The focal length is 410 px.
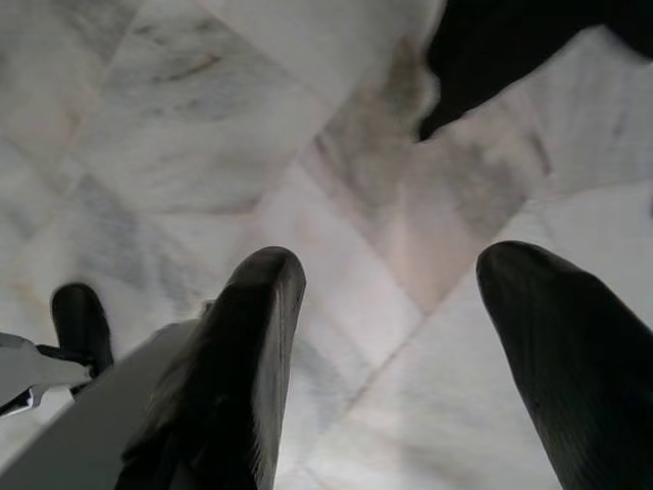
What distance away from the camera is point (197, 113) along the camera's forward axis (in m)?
0.627

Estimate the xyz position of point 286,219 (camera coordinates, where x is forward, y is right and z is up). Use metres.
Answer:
(0.625, -0.061, 0.029)

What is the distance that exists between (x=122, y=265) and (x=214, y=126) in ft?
0.835

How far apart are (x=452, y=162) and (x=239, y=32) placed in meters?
0.379

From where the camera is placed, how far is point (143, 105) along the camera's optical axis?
0.627 metres

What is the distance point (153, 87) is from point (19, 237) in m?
0.307

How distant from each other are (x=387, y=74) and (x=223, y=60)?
0.815ft

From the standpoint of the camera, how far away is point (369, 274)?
623 millimetres

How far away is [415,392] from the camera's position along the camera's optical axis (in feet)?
2.043

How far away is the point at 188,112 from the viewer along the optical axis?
0.627 metres

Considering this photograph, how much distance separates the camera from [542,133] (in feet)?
2.029

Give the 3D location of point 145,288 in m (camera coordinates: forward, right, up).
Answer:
(0.626, -0.275, -0.074)

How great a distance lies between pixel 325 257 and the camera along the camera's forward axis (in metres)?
0.624

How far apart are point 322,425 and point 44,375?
0.374m

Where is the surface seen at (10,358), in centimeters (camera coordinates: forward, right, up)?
(41.2, -31.6, -12.0)

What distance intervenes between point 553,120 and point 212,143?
515 mm

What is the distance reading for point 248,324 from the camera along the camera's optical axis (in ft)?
0.209

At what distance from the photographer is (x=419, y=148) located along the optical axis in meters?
0.621
